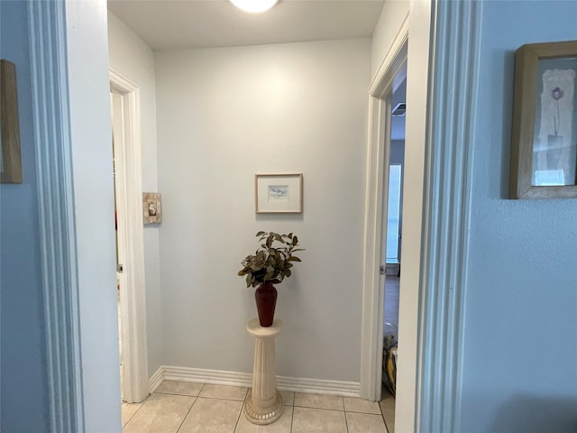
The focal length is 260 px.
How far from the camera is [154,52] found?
1795 mm

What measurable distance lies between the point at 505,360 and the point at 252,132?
1653mm

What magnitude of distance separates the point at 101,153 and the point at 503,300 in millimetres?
1132

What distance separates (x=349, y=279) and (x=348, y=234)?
1.02 ft

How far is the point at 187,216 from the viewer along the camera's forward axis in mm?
1854

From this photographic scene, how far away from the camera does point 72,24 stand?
66cm

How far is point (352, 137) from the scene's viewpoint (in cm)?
170

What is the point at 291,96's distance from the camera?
171cm

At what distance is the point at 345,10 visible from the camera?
140cm

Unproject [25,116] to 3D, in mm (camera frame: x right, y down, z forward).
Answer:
(-679, -258, 666)

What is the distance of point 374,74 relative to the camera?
1.55m

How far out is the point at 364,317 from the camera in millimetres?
1750

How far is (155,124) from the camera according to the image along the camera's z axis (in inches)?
71.7

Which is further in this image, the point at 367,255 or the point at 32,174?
the point at 367,255

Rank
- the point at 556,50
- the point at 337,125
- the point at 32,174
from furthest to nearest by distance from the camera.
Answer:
1. the point at 337,125
2. the point at 32,174
3. the point at 556,50

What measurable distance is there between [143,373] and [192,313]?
478 mm

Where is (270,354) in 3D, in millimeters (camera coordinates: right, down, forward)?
(-112, 880, 1638)

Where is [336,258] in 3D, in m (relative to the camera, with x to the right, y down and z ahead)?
(0.33, 0.29, 1.77)

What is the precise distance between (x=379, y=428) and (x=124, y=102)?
8.34 feet

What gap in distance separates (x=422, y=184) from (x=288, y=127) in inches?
50.1

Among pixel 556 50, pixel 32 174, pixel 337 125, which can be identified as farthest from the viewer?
pixel 337 125

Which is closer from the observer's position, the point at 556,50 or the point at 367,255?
the point at 556,50

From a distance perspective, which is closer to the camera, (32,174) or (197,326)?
(32,174)
